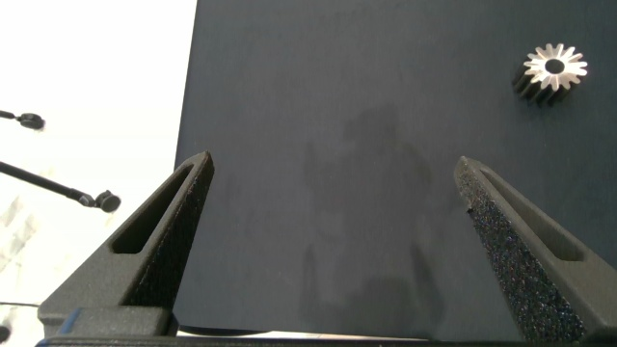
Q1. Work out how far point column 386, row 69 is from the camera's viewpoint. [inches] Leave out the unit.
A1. 14.4

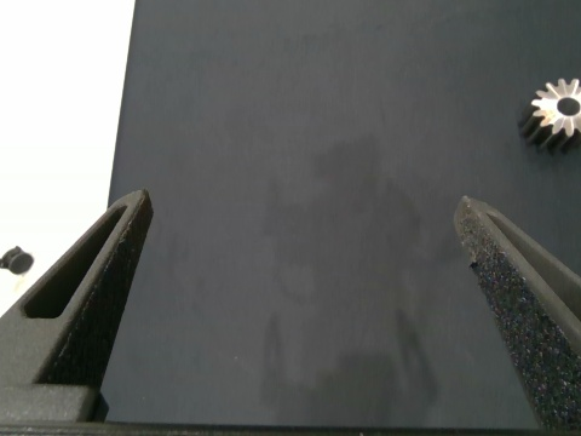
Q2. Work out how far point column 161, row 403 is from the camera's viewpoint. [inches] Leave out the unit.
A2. 13.2

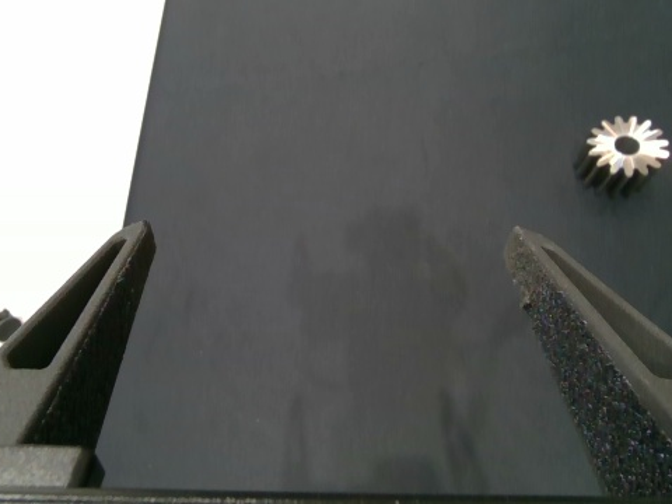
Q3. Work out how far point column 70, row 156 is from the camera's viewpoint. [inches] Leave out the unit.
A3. 18.2

